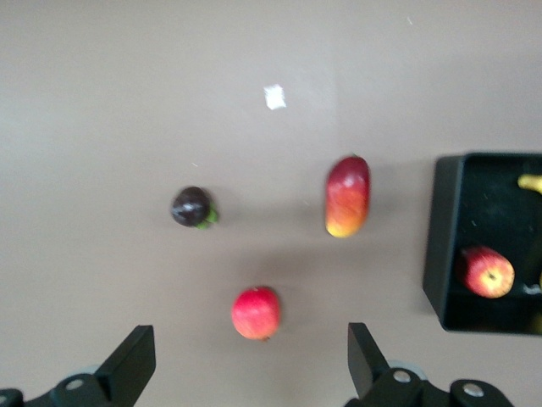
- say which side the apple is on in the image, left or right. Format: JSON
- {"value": "right"}
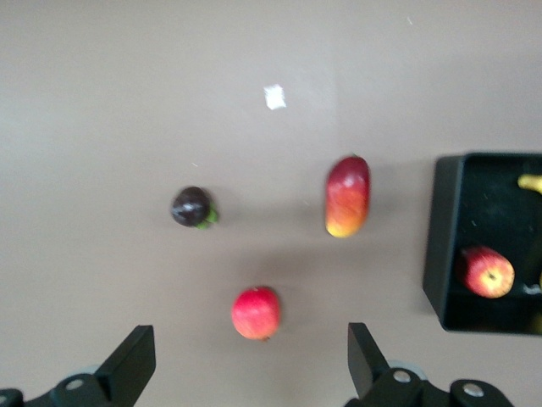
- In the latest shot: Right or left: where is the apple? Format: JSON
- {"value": "right"}
